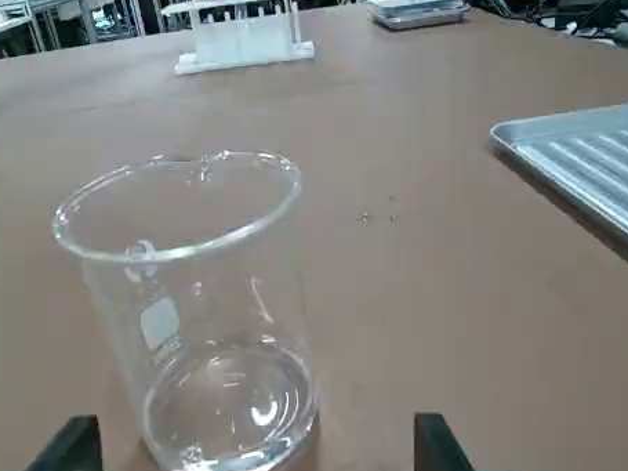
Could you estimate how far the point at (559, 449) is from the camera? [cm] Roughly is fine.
about 19 cm

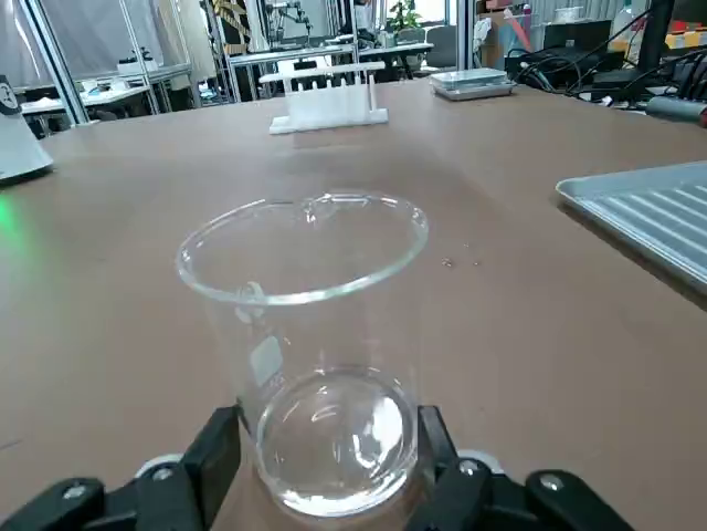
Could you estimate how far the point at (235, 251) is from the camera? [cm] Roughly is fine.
about 16 cm

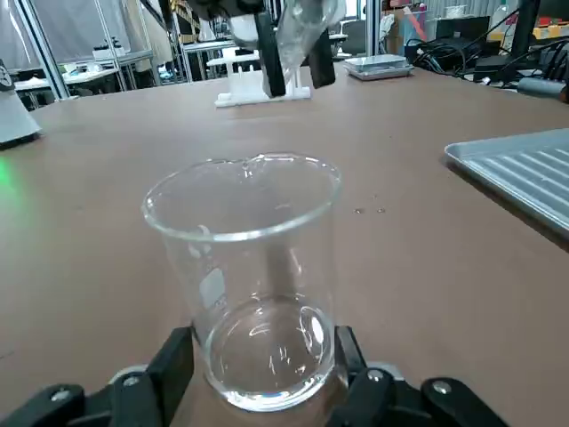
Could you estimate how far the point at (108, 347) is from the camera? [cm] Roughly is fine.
about 20 cm

